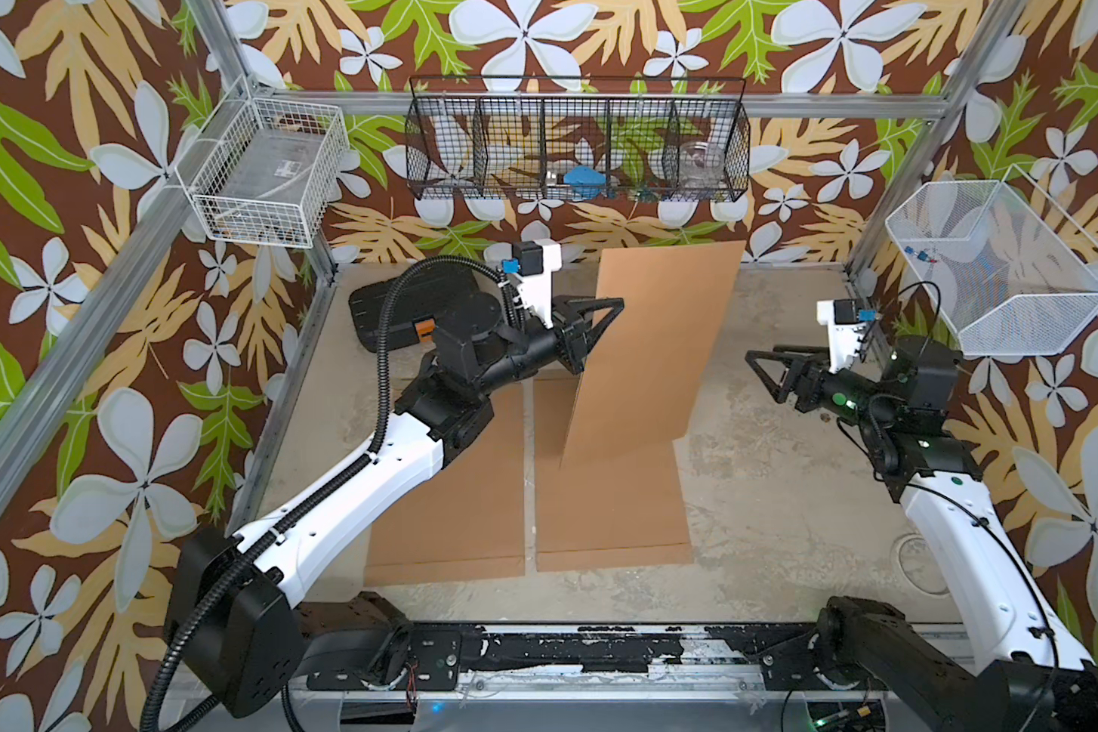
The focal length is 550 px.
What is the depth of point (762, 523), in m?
0.87
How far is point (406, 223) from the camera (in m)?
1.19
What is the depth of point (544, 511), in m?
0.90
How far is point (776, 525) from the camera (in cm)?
87.6
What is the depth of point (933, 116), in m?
0.96
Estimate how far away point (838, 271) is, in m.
1.26
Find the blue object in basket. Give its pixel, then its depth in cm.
(586, 183), 95.8 cm
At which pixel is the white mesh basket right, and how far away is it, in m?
(991, 253), 0.871 m
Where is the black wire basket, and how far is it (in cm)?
(593, 139), 101.1 cm
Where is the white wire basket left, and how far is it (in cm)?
(293, 161), 88.7 cm
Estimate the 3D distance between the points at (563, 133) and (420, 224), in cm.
39.2
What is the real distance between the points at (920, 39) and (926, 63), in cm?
5.0
